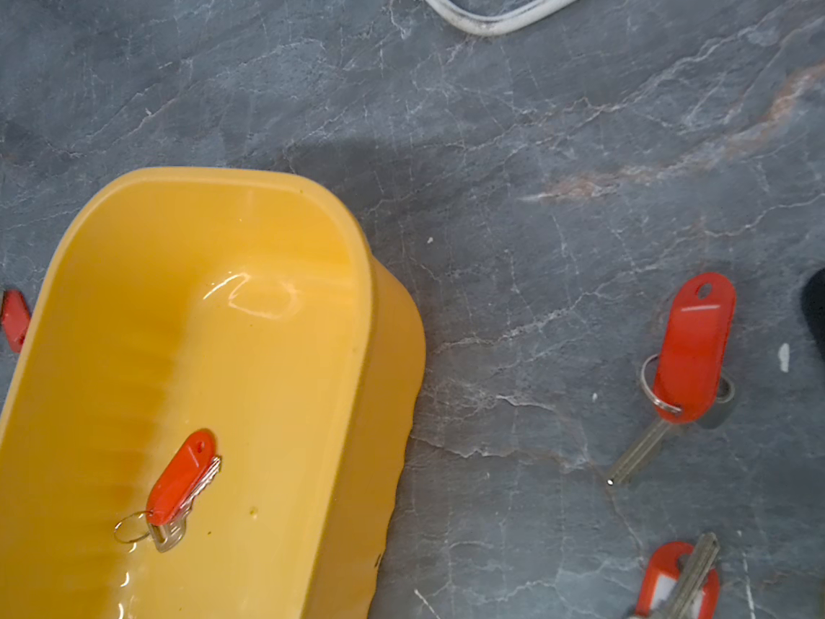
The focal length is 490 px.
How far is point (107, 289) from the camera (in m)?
0.220
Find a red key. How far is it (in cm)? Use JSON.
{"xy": [16, 308], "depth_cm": 32.2}
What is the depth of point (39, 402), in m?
0.206
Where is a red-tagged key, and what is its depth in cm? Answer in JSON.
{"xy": [704, 302], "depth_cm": 16.2}
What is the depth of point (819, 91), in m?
0.171
